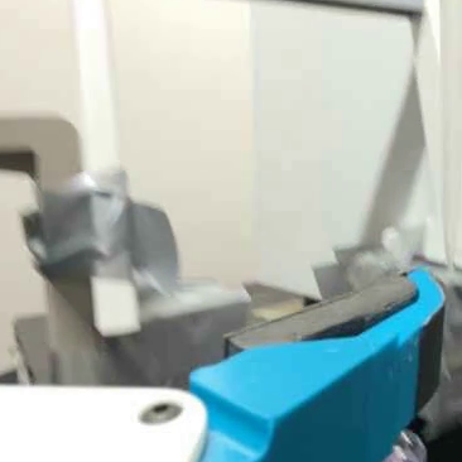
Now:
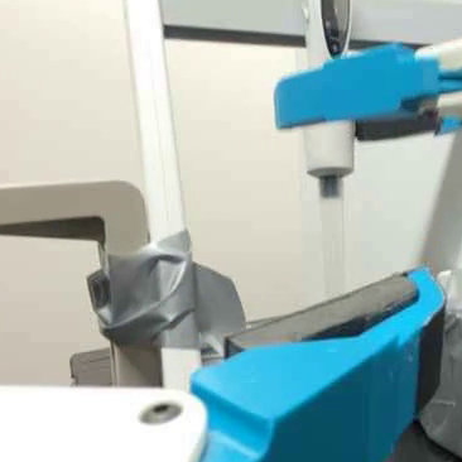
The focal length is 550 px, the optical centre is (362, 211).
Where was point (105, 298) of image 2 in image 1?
[37, 231]
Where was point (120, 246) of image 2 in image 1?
[54, 182]
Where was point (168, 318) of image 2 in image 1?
[103, 254]
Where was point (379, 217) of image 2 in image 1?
[330, 179]
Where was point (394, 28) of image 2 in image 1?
out of view
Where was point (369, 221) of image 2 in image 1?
[321, 183]
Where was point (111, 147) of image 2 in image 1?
[61, 106]
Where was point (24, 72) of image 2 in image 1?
out of view
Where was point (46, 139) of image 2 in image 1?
out of view
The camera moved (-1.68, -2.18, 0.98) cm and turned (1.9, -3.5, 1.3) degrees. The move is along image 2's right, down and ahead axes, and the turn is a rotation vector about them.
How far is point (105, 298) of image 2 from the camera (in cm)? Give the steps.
Match in image 1: (37, 231)
Lens distortion: too large to triangulate
Depth by eye: about 32.1 cm
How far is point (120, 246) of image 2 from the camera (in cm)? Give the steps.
Match in image 1: (54, 182)
Lens distortion: small
Without the rotation = (54, 182) rotated by (-1.9, 3.5, -1.3) degrees = (97, 207)
Parallax in y = 207 - 246 = -39 px
Pixels from centre = 207 - 211 = -4 px
Depth = (focal length * move down - pixels from centre * move ahead) / parallax = (550 * (-2.18) - (-4) * 0.98) / (-39) = (-1199 - (-3.92)) / (-39) = -1195.08 / (-39) = 30.6 cm
